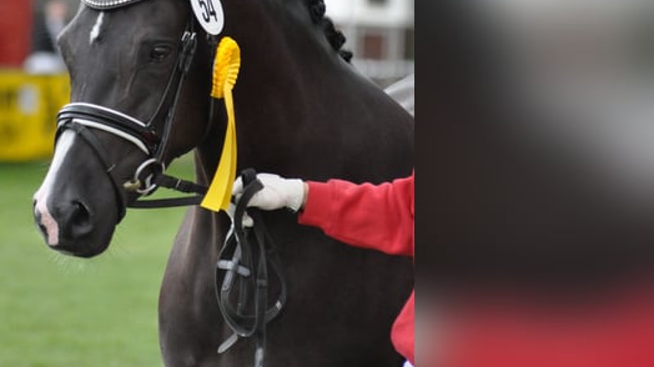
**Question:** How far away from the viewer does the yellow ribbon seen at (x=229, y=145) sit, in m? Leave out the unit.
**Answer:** 3.61

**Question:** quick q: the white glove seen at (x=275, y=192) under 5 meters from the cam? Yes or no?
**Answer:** Yes.

